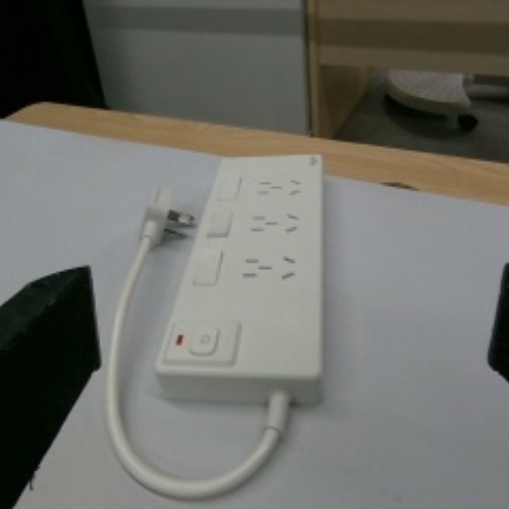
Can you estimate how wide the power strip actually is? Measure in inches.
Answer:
3.3
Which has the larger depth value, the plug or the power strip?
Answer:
plug
